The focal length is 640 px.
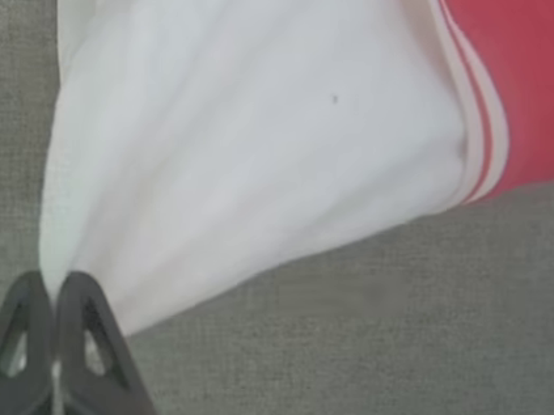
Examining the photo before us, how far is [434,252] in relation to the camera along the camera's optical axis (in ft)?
0.77

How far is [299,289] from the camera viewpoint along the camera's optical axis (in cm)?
21.2

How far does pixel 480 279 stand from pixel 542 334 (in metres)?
0.04

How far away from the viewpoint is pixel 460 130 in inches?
8.19

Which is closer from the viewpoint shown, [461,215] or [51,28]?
[51,28]

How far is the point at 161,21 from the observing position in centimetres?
14.8

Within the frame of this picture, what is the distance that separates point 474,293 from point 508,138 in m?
0.06

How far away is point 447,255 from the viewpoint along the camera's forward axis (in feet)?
0.77

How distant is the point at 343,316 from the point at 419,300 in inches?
1.09

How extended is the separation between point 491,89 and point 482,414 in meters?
0.12

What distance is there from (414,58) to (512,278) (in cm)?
9.0

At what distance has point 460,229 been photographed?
23.8cm

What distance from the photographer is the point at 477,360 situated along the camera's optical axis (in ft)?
0.83

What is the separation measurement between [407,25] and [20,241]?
12.6 cm

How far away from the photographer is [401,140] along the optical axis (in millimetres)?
197

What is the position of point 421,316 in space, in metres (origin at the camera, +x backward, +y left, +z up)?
(-0.236, -0.044, -0.035)

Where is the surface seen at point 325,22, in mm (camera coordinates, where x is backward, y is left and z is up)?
(-188, -12, 51)

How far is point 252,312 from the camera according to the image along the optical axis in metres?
0.21

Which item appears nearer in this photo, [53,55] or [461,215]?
[53,55]

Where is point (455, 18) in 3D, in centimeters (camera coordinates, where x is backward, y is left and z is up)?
(-20.4, -4.8, 5.4)
